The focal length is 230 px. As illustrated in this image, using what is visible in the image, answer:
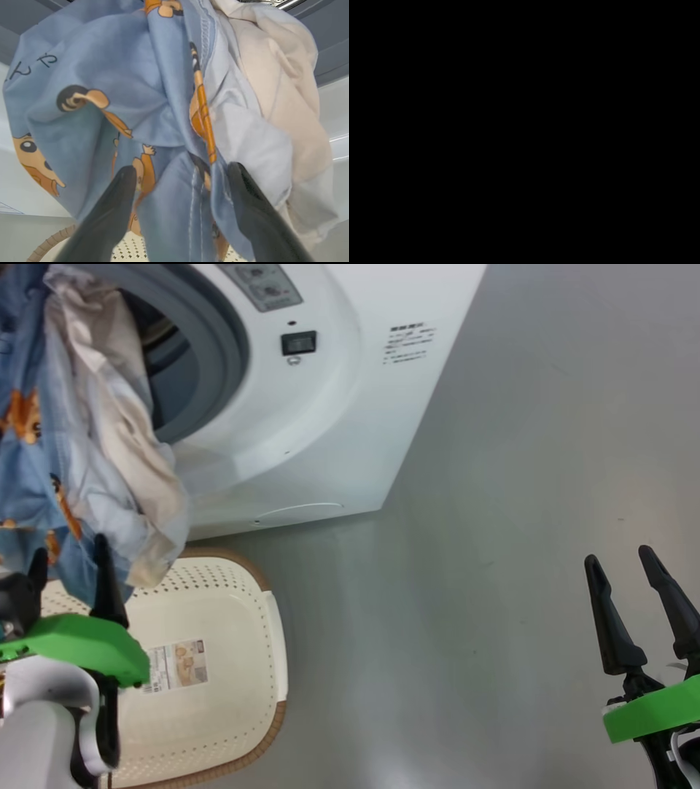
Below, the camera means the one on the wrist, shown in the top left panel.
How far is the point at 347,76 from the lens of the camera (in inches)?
5.33

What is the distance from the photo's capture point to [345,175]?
0.208 m

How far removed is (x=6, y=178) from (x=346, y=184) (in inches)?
14.47

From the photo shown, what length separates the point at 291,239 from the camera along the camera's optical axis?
6.3 cm

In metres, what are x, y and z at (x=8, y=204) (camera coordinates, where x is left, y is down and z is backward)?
(0.251, 0.111, -0.358)

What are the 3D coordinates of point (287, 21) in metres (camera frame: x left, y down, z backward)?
(-0.066, -0.064, -0.131)

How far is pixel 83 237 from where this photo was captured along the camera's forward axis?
67 mm

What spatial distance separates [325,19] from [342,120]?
0.254 feet

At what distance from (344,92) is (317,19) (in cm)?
6.3

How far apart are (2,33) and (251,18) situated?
15.8 cm

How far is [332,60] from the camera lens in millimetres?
136

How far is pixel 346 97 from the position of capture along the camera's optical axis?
15.0 cm

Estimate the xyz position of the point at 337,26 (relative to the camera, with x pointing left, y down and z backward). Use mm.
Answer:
(-111, -71, -148)

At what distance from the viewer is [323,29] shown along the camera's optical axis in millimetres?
157

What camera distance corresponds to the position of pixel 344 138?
0.600 ft

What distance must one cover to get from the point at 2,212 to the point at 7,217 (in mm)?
17

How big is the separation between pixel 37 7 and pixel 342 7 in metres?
0.225

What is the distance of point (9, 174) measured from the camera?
0.838ft
